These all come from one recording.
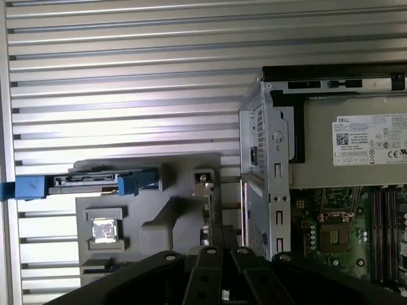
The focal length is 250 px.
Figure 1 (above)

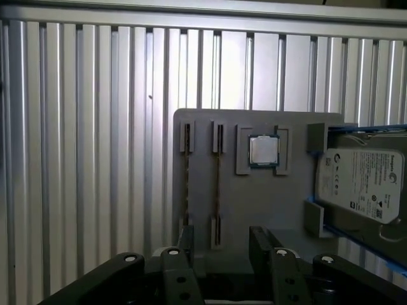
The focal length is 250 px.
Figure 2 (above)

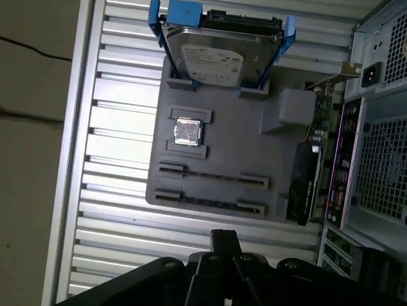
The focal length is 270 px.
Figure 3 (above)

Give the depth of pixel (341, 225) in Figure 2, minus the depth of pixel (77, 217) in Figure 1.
-11.8cm
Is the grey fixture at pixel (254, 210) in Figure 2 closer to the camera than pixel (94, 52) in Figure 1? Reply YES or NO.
YES
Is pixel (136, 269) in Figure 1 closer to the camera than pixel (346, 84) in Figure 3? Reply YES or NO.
YES
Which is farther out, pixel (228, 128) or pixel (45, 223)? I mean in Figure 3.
pixel (45, 223)
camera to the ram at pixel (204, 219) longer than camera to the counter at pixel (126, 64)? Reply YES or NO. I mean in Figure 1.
NO
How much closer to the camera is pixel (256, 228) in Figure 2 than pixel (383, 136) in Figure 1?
6.5cm
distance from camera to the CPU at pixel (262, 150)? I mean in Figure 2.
approx. 28.6cm
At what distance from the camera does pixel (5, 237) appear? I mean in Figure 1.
approx. 38.1cm
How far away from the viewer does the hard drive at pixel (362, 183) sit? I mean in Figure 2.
approx. 22.3cm
